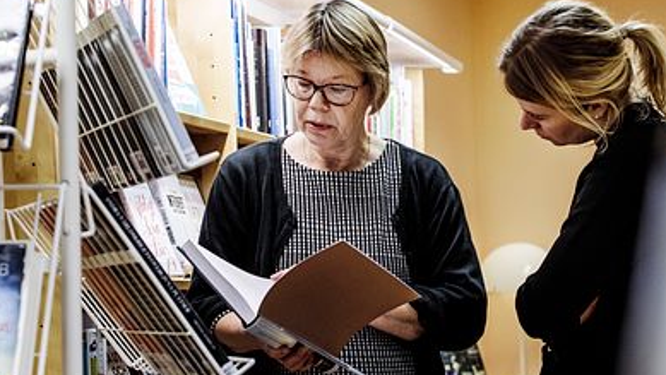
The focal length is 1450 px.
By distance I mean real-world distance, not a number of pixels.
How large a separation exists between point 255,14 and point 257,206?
1.58 meters

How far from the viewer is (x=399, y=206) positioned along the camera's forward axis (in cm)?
233

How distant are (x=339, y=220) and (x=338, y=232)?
2cm

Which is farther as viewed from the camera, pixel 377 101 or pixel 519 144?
pixel 519 144

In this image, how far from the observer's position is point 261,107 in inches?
138

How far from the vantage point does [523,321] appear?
2.10 meters

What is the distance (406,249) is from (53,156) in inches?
23.8

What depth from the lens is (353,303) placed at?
205 centimetres

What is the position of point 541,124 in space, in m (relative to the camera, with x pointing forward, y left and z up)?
(2.23, -0.32, 0.10)

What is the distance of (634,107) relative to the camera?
2093 millimetres

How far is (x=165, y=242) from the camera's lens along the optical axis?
2.96 metres

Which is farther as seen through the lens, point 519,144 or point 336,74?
point 519,144

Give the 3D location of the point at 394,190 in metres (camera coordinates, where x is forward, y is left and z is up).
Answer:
(2.33, -0.10, -0.01)

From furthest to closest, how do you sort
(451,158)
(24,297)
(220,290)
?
(451,158)
(220,290)
(24,297)

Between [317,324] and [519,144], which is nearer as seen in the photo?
[317,324]

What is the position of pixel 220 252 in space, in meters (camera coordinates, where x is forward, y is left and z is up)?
(2.29, 0.18, -0.10)

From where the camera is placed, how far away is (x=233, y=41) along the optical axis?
3.29 meters

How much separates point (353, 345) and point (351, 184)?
0.84 feet

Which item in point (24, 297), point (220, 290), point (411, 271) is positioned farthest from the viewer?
point (411, 271)

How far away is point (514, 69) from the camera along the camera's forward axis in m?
2.16

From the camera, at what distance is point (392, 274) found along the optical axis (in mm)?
2085

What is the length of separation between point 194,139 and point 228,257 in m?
0.94

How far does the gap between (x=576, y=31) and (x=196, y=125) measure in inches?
43.6
